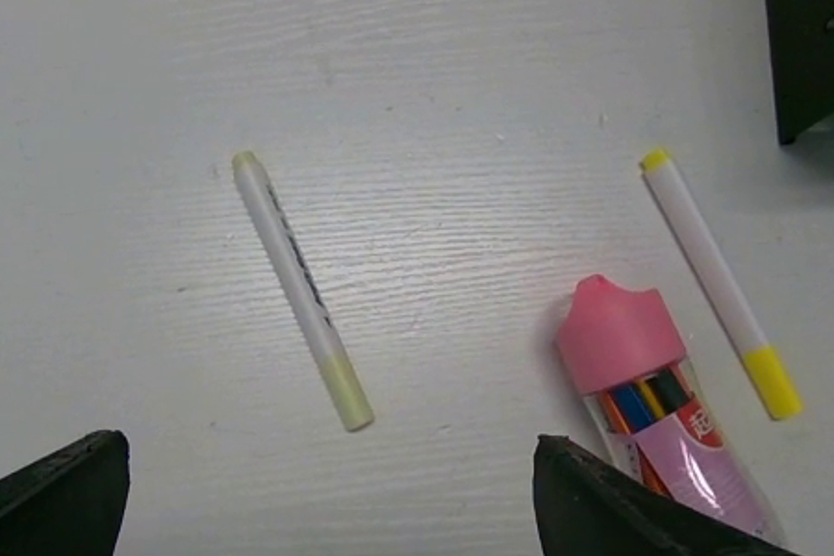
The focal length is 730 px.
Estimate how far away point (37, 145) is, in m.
0.309
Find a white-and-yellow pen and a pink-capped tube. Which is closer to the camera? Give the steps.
White-and-yellow pen: at (301, 286), depth: about 30.0 cm
Pink-capped tube: at (660, 408), depth: about 26.1 cm
Comparison: 26.1 < 30.0
Closer: pink-capped tube
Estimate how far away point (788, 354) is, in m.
0.302
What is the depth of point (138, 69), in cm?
31.1
